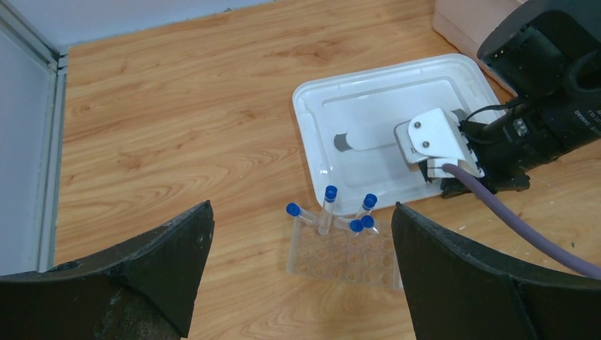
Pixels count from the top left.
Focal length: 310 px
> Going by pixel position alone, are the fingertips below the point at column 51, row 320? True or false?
False.
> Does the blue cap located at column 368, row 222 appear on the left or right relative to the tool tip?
Right.
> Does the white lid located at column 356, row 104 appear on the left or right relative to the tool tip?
Right.
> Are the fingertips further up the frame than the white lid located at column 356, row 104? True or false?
False.
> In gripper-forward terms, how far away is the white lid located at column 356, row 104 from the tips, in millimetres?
About 299 millimetres.
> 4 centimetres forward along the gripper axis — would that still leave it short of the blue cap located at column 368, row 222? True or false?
True.
